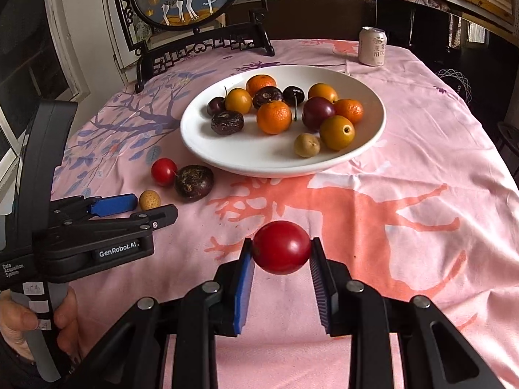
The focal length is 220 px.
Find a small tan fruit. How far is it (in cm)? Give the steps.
Position in the image: (305, 145)
Edge pixels: (293, 145), (320, 145)
Apparent size = 320 − 293 = 27 px
Actual size ≈ 2.6 cm
Depth = focal length × actual size ÷ apparent size = 220 × 2.6 ÷ 27 = 21.2 cm
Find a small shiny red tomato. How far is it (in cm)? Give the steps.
Position in the image: (281, 245)
Edge pixels: (252, 247), (310, 247)
Apparent size = 310 − 252 = 58 px
Actual size ≈ 2.9 cm
Depth = focal length × actual size ÷ apparent size = 220 × 2.9 ÷ 58 = 11.0 cm
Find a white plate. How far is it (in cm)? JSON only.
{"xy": [253, 153], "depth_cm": 24.2}
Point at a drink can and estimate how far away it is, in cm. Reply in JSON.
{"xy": [372, 38], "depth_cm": 38.2}
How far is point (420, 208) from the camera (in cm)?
18.3
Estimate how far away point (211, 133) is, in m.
0.269
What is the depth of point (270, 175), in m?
0.191
